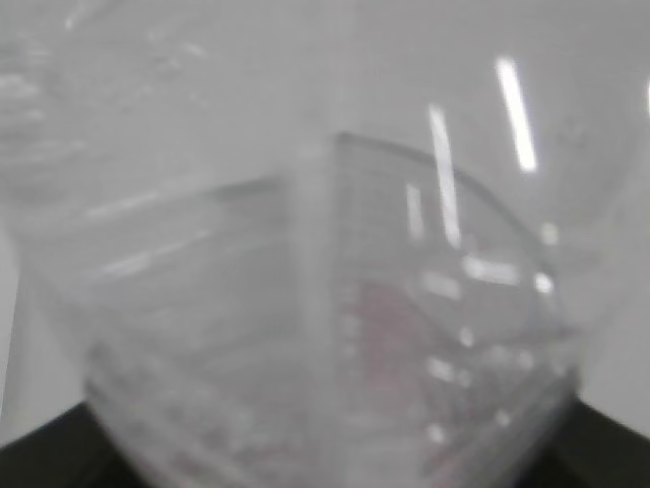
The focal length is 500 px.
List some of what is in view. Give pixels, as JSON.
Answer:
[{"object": "Nongfu Spring water bottle", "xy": [304, 305]}]

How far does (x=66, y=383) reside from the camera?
17.19 inches

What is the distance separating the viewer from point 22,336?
1.483ft

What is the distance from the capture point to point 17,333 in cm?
45.3

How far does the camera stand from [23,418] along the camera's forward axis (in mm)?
436

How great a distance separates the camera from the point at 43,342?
1.475 ft

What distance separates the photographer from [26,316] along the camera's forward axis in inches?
17.89

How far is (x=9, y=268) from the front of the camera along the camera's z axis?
46.3cm
